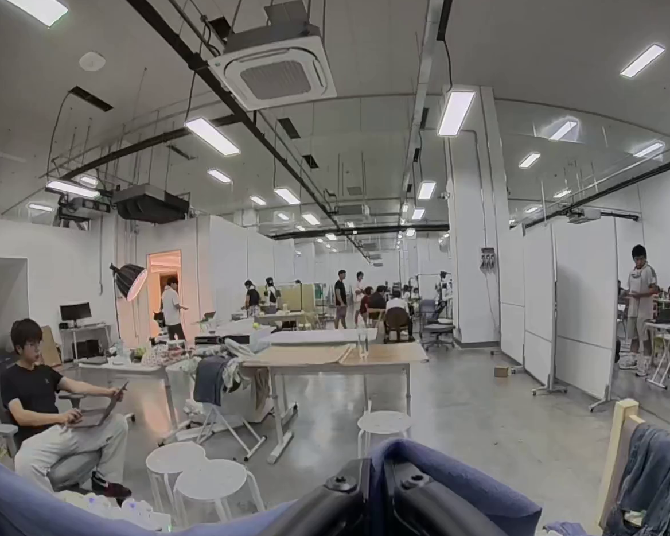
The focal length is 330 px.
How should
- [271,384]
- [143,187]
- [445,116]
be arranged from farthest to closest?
[143,187] → [445,116] → [271,384]

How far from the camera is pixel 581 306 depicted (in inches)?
102.21

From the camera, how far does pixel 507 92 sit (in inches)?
210.50

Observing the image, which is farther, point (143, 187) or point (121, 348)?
point (143, 187)

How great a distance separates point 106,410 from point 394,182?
24.236 ft

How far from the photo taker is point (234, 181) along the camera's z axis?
25.099ft

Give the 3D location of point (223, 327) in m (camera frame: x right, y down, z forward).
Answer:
(-1.021, 0.513, 2.830)

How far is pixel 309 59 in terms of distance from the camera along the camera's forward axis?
2.629 metres

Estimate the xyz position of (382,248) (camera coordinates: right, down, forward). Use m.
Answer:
(1.057, -0.451, 7.231)

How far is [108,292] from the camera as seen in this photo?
20.385 ft

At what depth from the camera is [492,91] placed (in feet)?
17.762

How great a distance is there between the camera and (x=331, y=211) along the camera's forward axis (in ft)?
25.229

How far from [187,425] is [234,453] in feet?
2.585

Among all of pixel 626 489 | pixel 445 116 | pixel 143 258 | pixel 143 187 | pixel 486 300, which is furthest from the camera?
pixel 143 258

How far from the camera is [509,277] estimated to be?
4423mm

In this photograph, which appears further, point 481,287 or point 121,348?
point 481,287

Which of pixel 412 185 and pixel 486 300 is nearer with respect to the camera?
pixel 486 300

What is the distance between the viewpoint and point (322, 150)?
24.023 feet

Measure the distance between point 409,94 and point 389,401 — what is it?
18.226ft

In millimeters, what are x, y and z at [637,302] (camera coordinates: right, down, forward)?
(3662, 262, 2791)

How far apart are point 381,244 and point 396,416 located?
5759 mm

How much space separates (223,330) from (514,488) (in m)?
2.525

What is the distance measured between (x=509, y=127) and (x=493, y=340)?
4361 mm
